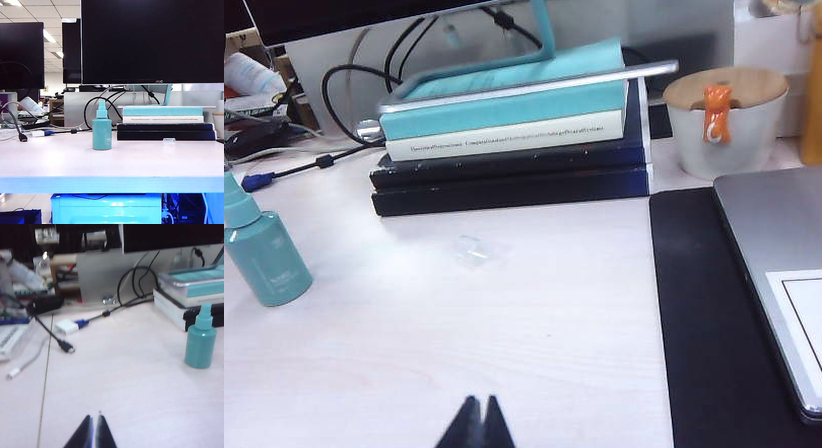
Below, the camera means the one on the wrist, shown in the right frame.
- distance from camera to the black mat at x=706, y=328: 0.280 metres.
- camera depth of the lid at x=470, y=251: 0.413 metres.
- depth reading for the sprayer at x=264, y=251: 0.382 metres.
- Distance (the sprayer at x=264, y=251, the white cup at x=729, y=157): 0.402 metres.
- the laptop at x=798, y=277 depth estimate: 0.273 metres.
